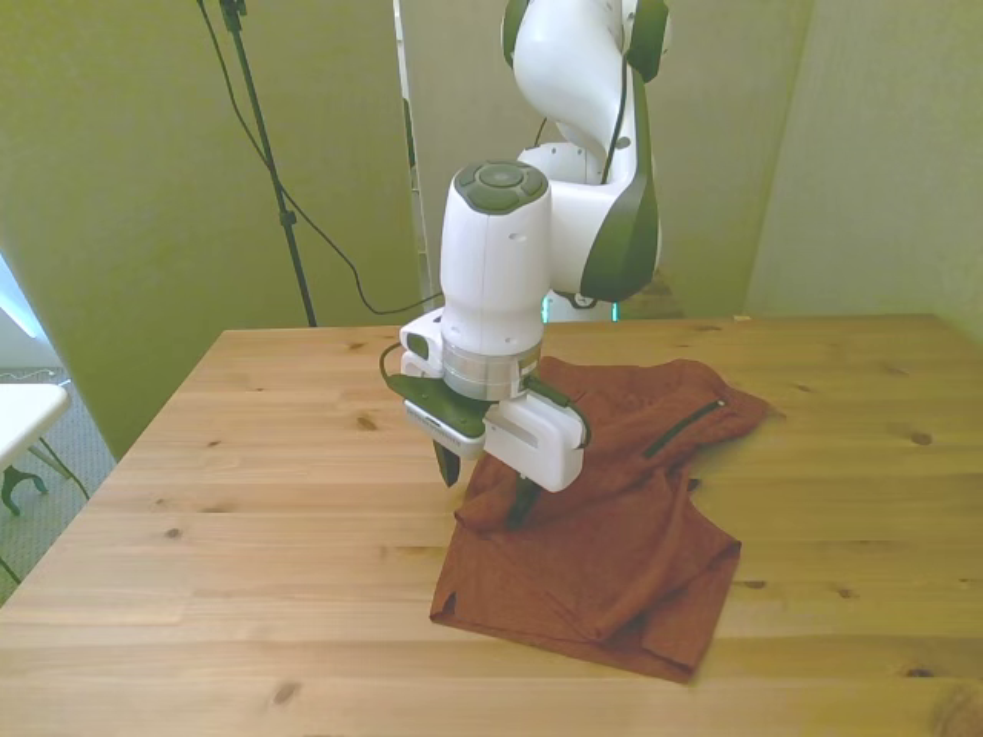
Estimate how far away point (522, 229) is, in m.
0.42
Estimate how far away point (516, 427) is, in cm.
52.3
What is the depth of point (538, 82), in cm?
61.4
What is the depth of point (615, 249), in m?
0.49
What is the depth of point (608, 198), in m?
0.50
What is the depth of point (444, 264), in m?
0.46
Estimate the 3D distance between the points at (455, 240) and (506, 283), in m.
0.05
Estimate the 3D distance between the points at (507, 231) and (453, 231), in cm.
4.1
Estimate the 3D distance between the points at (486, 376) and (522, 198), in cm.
14.5
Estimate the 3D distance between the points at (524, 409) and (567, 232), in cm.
15.0
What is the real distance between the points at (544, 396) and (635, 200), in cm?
17.8
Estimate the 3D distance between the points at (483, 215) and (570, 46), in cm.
27.3
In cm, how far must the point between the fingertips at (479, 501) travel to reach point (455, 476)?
4.0
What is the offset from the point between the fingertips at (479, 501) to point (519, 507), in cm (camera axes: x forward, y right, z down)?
-5.1, 4.0, -0.5
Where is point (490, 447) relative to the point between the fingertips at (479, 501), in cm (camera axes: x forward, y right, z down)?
-8.6, 1.2, -6.8
